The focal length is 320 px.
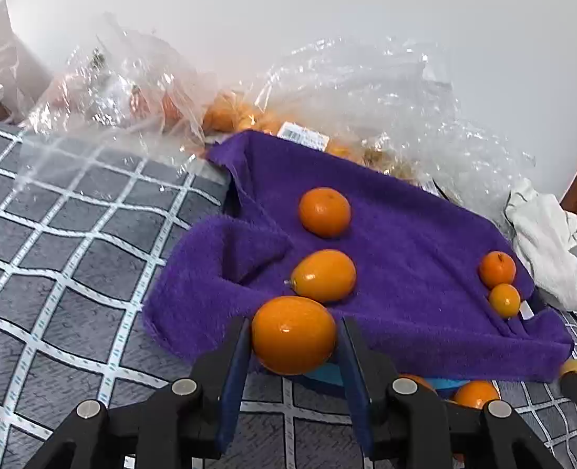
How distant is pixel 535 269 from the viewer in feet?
1.11

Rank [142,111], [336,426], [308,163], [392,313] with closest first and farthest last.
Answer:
[336,426]
[392,313]
[142,111]
[308,163]

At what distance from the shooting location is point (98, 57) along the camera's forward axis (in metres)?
0.25

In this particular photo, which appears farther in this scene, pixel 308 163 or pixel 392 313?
pixel 308 163

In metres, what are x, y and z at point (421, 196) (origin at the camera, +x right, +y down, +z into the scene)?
(0.150, -0.044, 0.342)

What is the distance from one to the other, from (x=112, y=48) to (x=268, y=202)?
23.9 cm

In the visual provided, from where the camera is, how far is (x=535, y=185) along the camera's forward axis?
1.752 ft

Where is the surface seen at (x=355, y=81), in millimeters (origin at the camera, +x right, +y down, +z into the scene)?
(89, -207, 394)

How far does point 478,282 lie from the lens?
297mm

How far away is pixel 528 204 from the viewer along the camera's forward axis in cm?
41.6

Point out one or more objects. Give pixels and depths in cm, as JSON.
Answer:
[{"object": "fluffy purple towel", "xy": [402, 277], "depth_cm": 25.4}, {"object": "shiny round orange citrus fruit", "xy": [293, 335], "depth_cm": 10.5}]

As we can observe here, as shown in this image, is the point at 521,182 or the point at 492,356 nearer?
the point at 492,356

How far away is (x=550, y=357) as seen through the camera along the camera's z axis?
19.9 cm

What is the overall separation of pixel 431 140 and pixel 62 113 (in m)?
0.45

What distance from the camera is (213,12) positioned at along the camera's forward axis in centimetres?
35.9

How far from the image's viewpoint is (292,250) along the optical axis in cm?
23.0

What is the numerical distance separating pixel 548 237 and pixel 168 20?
24.29 inches

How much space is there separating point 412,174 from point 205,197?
264 mm
